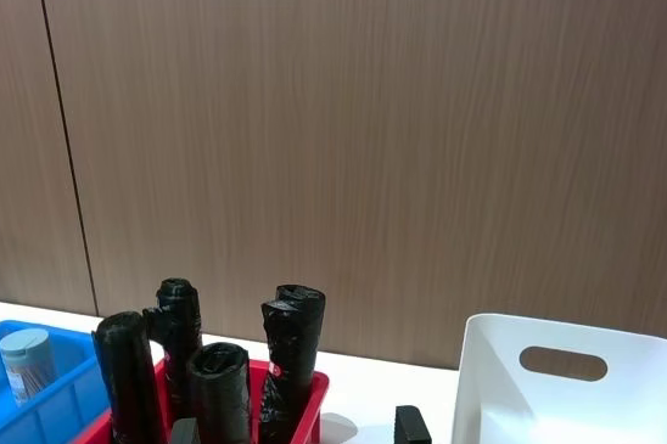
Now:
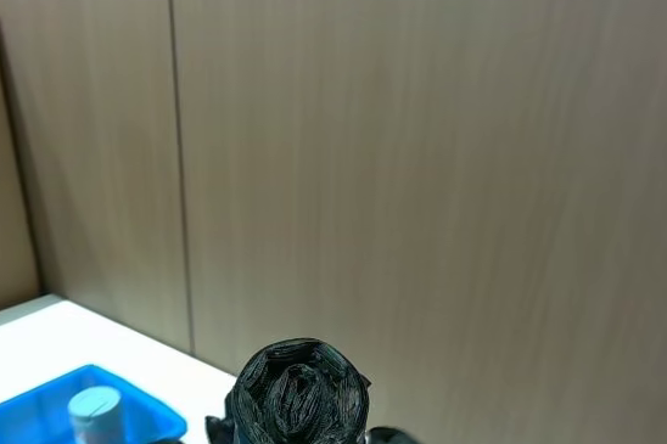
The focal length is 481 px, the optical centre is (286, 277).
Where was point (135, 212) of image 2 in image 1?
[21, 185]
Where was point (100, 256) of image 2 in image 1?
out of view
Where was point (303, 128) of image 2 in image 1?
[182, 84]
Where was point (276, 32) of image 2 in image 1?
[149, 2]
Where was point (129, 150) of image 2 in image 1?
[8, 123]
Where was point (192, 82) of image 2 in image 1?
[71, 51]
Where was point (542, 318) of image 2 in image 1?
[385, 208]
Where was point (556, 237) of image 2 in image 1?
[385, 145]
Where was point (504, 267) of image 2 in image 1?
[354, 174]
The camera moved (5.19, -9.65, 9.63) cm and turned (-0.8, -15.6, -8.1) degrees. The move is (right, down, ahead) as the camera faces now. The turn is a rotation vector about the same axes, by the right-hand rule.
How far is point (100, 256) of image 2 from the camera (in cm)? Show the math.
Match in image 1: out of view, so can't triangulate
Depth by eye ≈ 79.3 cm
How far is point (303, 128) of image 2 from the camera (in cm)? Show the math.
Match in image 1: (182, 84)
Lens distortion: small
Without the rotation = (182, 84) rotated by (0.8, 15.6, 8.1) degrees = (342, 75)
Disparity in y = 75 − 128 = -53 px
Pixels from centre = 75 − 277 = -202 px
Depth = (focal length × move down − pixels from centre × move ahead) / disparity = (481 × (-9.65) − (-202) × 9.63) / (-53) = (-4641.65 − (-1945.26)) / (-53) = -2696.39 / (-53) = 50.9 cm
